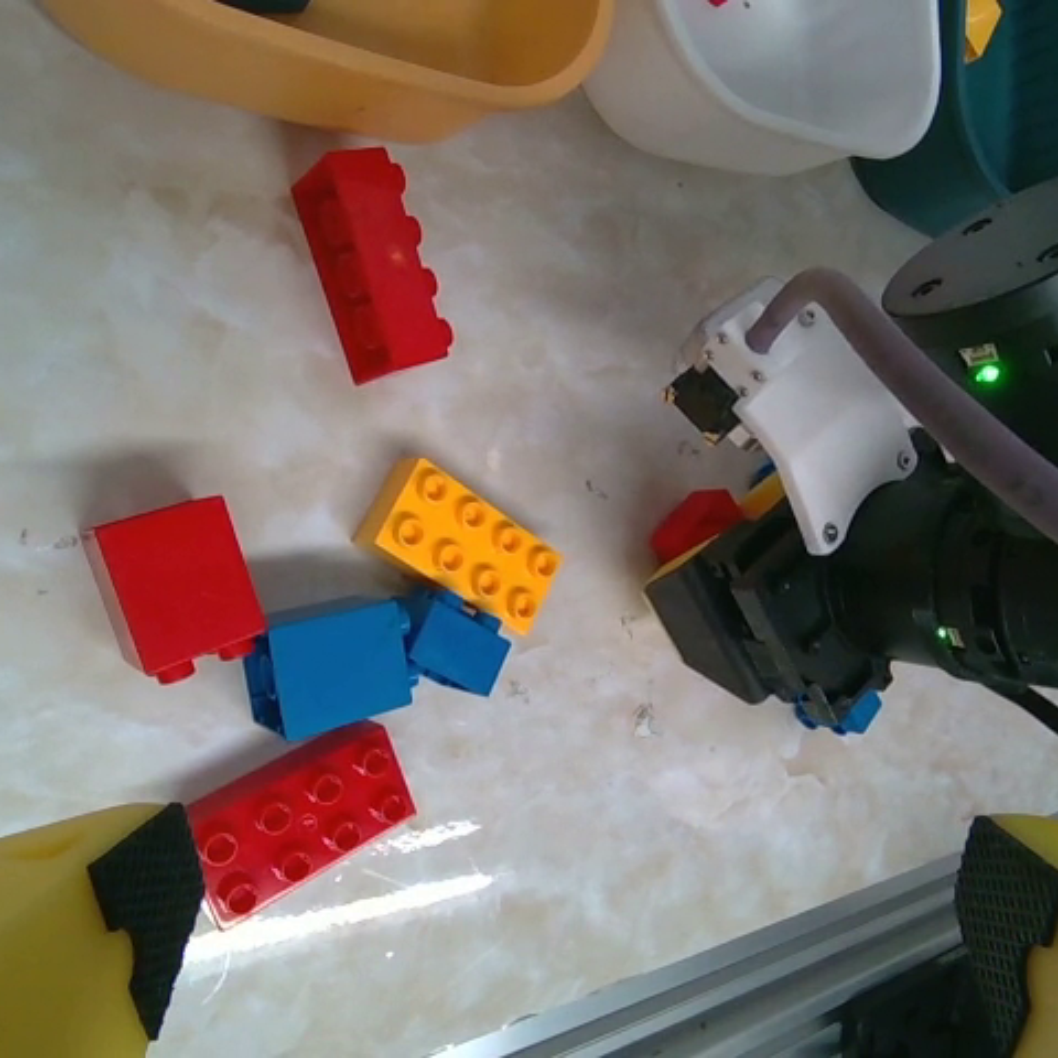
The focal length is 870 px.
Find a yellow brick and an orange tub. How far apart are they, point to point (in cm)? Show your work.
Yellow brick: at (426, 523), depth ≈ 27.3 cm
Orange tub: at (406, 71), depth ≈ 21.8 cm
Difference across the image ≈ 11.4 cm
Depth difference = 27.3 − 21.8 = 5.5 cm
Distance = √(difference across the image² + depth difference²) = √(11.4² + 5.5²) = 12.7 cm
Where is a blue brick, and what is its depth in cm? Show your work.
Position in the image: (329, 666)
Edge pixels: (247, 684), (404, 652)
Span in pixels = √((404 − 247)² + (684 − 652)²) = 160 px
True span ≈ 4.5 cm
Distance = focal length × true span ÷ span in pixels = 870 × 4.5 ÷ 160 = 24.5 cm
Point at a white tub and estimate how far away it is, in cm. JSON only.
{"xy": [754, 115], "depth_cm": 29.5}
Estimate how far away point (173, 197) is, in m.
0.248
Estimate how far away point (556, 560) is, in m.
0.299
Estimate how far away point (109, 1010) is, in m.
0.078
